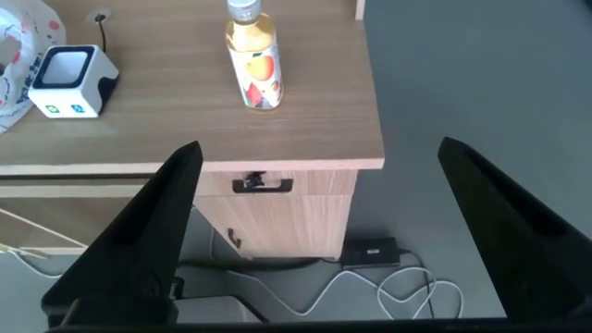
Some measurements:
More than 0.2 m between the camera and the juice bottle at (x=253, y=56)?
yes
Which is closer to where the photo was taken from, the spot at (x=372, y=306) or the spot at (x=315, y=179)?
the spot at (x=315, y=179)
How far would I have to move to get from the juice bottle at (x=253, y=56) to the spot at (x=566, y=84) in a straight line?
about 1.778 m
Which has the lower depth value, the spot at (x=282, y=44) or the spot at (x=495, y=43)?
the spot at (x=282, y=44)
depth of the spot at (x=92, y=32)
about 0.654 m
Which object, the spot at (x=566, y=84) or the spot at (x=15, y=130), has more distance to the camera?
the spot at (x=566, y=84)
